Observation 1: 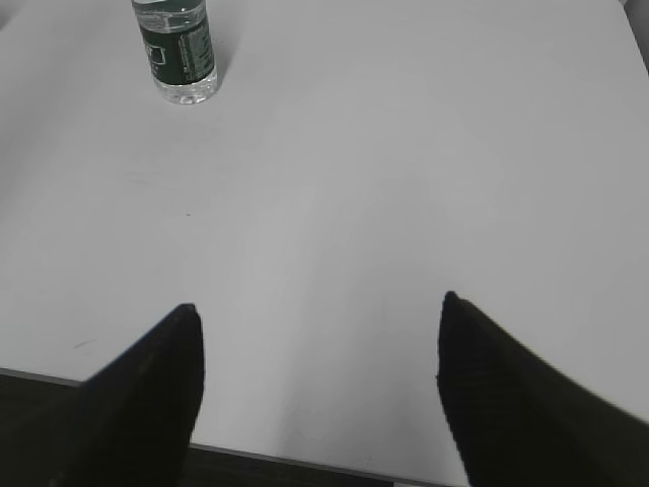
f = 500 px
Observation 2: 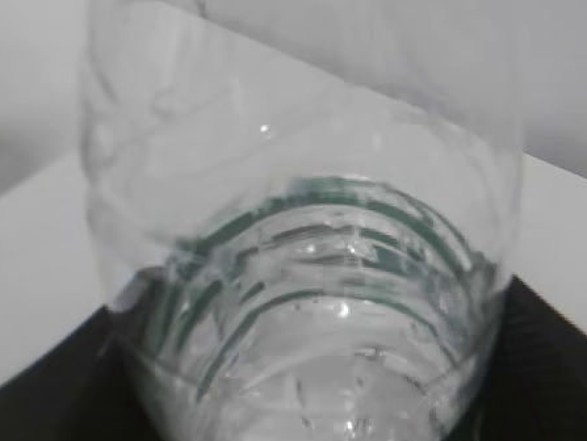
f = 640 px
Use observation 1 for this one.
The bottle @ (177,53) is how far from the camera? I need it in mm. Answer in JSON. {"value_mm": 413}
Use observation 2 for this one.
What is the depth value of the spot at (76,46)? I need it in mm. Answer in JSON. {"value_mm": 461}
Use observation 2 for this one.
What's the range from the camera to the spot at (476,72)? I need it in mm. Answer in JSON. {"value_mm": 379}
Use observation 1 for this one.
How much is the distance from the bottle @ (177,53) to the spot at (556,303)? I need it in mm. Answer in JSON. {"value_mm": 360}
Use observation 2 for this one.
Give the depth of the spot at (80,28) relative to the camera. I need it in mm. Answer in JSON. {"value_mm": 477}
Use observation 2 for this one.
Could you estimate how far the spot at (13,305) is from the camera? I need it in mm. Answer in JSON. {"value_mm": 316}
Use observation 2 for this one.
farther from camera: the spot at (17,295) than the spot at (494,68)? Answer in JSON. {"value": false}
